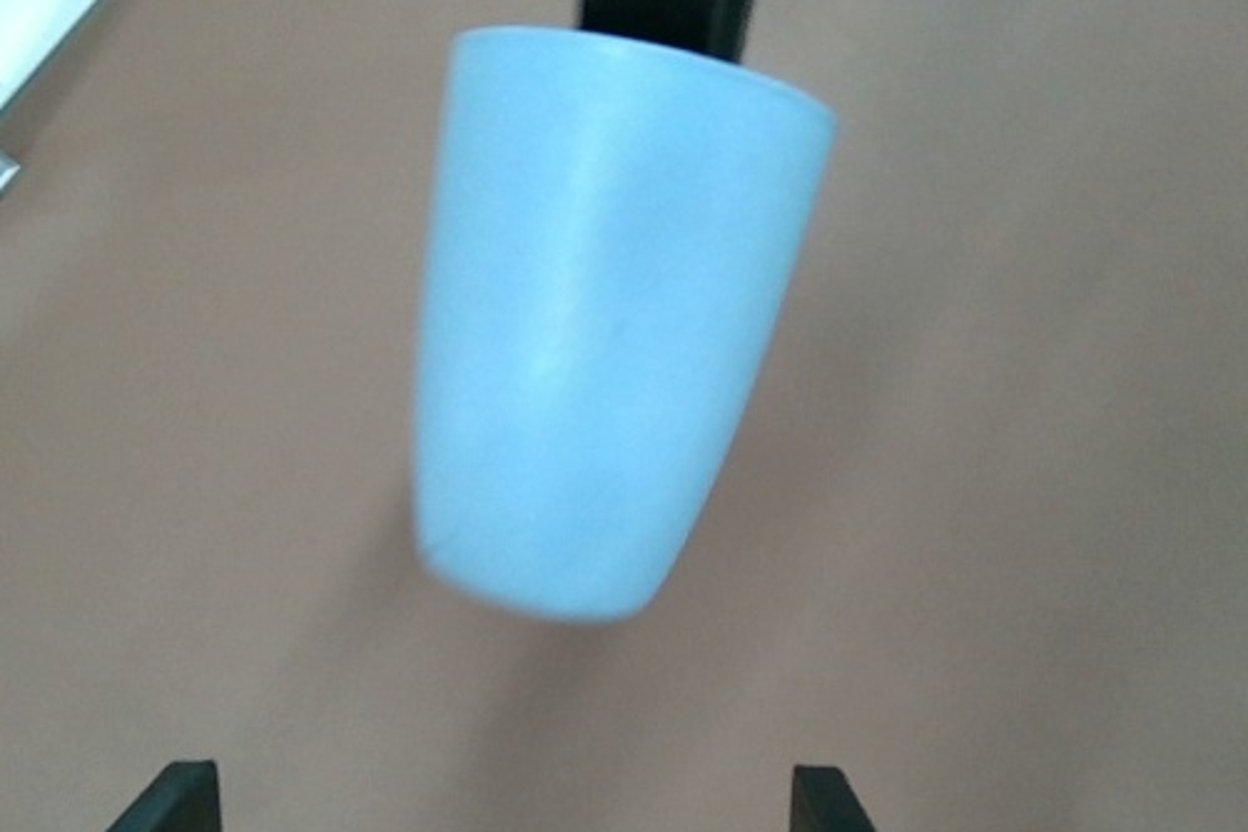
the light-blue cup breadth - 7.6 centimeters
viewer distance to the light-blue cup - 18.8 centimeters
true length of the light-blue cup - 12.0 centimeters
